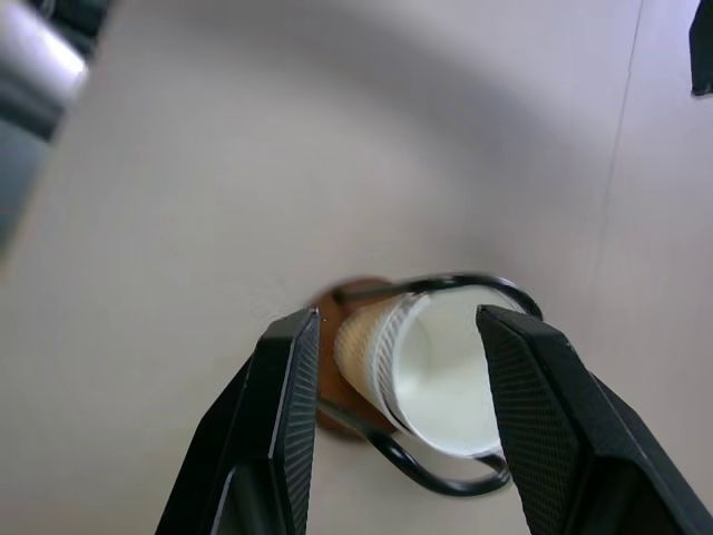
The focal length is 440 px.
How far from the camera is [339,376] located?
0.899 feet

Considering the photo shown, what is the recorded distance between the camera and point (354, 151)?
30.3 cm

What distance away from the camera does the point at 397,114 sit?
320 millimetres

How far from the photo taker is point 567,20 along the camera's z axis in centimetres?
40.4

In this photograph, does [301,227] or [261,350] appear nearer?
[261,350]

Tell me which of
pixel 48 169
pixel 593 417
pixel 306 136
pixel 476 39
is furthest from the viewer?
pixel 476 39

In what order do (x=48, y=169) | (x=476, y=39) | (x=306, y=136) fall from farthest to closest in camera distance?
(x=476, y=39)
(x=306, y=136)
(x=48, y=169)

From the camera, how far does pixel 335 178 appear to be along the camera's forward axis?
0.29 metres

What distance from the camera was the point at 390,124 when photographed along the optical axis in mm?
317

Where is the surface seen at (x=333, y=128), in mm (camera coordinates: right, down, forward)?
(-12, -94, 299)

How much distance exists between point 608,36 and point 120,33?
16.89 inches

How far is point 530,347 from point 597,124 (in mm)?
408

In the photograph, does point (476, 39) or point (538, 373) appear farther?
point (476, 39)

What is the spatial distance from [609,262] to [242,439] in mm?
412

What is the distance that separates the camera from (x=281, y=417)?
2.58 inches

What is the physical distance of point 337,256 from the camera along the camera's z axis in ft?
0.95

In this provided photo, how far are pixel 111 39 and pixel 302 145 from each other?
0.410ft

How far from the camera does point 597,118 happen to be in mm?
405

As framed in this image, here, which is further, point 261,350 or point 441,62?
point 441,62

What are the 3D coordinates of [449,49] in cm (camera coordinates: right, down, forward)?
(7.8, -17.2, 34.6)

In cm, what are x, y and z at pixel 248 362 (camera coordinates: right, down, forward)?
(-1.8, 1.7, 7.8)

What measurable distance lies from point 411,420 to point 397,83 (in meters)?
0.24

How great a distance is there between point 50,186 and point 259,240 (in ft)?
0.38
